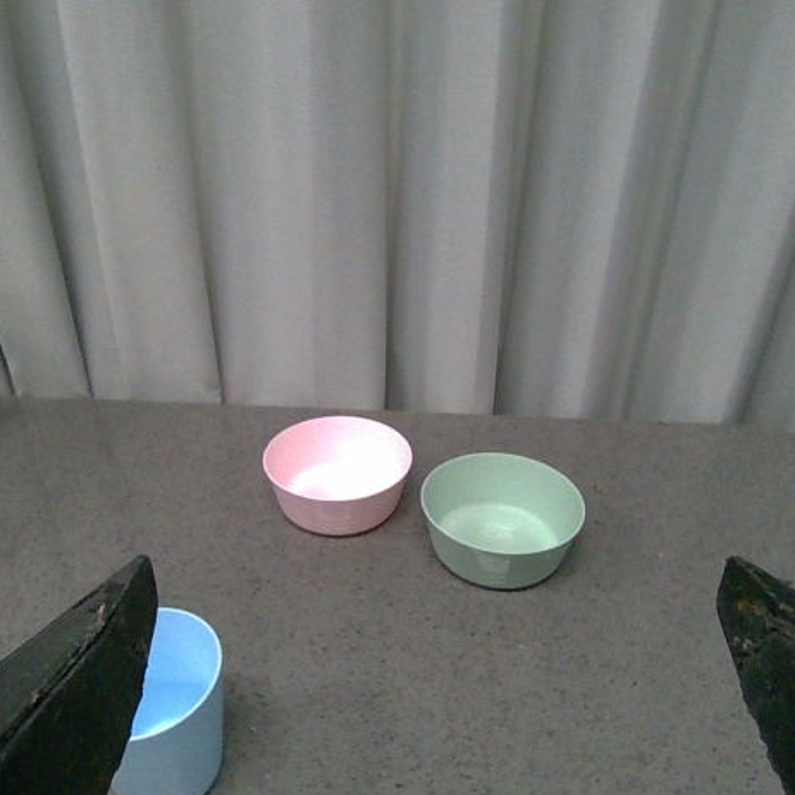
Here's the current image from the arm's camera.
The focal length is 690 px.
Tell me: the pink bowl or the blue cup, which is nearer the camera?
the blue cup
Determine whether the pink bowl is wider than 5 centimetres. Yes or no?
yes
